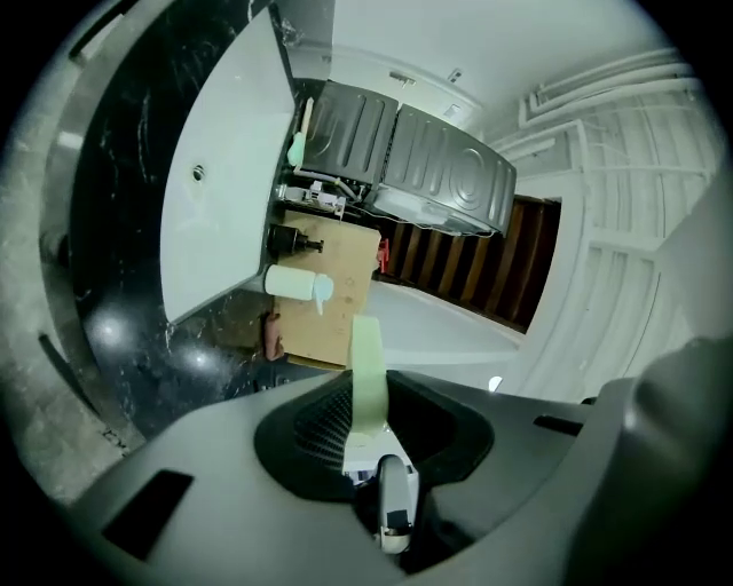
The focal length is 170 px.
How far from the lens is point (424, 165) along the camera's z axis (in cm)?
74.4

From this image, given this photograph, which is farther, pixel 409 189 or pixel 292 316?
pixel 409 189

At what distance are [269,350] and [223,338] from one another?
0.911 feet

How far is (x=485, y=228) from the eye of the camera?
93.0cm

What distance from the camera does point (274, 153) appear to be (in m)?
0.313

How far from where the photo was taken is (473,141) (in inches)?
28.55

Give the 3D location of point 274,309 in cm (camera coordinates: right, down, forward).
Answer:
(-33.5, 7.2, 56.9)

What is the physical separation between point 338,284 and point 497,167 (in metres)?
1.180

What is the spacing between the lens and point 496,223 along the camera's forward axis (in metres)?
0.889

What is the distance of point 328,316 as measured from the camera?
23.45 inches

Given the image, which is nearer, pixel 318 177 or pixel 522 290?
pixel 318 177

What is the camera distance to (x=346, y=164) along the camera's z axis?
2.271ft

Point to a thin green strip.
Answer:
[368, 377]

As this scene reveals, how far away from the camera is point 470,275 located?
5.722 feet

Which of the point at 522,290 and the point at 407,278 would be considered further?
the point at 407,278

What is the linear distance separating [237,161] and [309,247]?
0.931 feet

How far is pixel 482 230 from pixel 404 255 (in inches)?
55.26

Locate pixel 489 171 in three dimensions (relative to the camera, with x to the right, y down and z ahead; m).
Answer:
(0.722, -0.708, 0.788)
